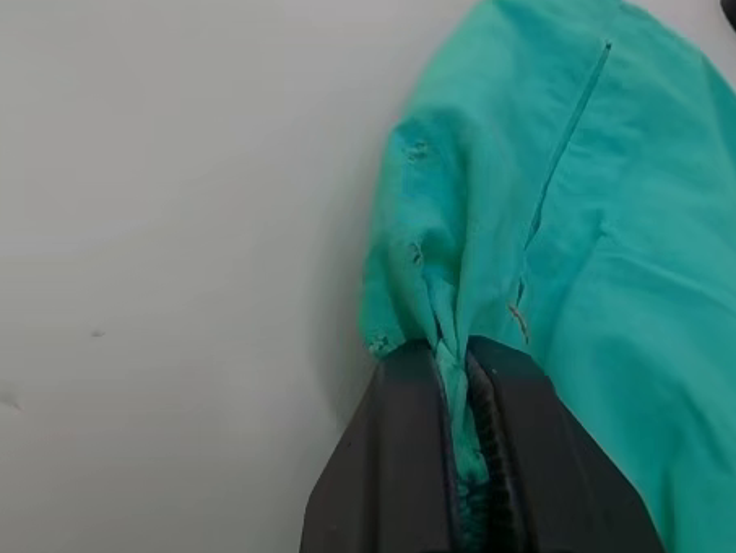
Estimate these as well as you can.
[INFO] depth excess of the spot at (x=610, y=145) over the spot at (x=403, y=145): 2.3 inches
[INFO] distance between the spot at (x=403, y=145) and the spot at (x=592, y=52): 3.8 inches
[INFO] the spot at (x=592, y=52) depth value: 6.9 inches
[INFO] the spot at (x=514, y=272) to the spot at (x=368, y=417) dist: 2.0 inches
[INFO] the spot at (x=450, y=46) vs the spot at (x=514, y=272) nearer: The spot at (x=514, y=272)
